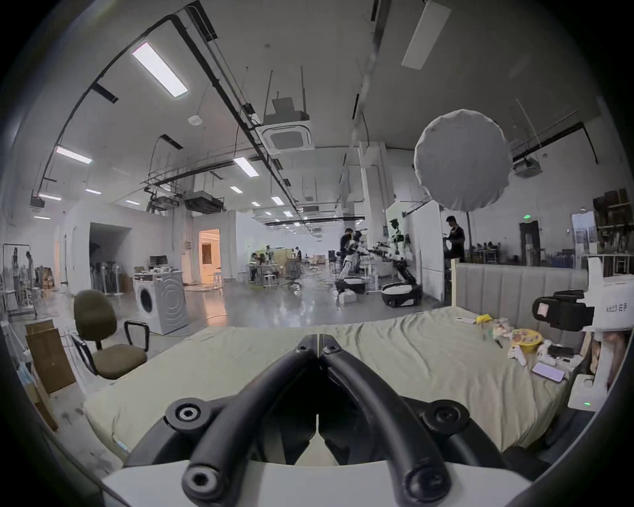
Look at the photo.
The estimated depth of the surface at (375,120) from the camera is 4.93 meters.
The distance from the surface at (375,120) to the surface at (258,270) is 6.67 meters.
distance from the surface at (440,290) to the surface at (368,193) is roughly 4.55 meters
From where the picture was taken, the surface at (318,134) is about 5.80 meters away.
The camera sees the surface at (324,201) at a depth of 8.28 meters.
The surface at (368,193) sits 6.30 meters from the camera.
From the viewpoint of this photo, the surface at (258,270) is 6.69 meters away.
